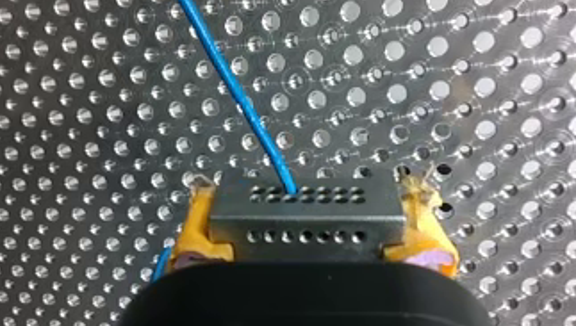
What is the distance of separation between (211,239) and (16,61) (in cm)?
25.6

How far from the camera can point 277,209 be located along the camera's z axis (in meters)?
0.12

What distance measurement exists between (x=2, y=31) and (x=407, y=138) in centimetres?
23.9

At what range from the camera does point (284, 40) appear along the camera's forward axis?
0.27m

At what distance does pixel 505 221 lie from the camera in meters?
0.26

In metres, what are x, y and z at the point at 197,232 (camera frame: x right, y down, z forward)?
(-0.021, 0.016, 0.121)

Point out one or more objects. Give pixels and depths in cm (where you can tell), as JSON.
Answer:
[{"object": "connector", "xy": [307, 239], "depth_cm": 11.9}, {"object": "blue cable", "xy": [223, 70]}, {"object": "table", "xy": [553, 63], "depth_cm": 23.5}]

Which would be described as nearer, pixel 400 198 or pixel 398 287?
pixel 398 287

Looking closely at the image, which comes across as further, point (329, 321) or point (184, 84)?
point (184, 84)

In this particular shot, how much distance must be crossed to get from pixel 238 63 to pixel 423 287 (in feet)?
0.71

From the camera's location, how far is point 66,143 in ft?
1.07

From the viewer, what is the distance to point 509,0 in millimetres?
233

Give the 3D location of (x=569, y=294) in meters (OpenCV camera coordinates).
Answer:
(0.138, 0.065, 0.258)

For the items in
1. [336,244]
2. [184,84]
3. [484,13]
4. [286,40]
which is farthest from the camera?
[184,84]

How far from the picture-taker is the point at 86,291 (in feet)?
1.16

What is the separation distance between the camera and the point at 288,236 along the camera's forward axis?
4.73 inches

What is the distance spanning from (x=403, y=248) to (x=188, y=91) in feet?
0.67

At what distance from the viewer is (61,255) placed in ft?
1.15
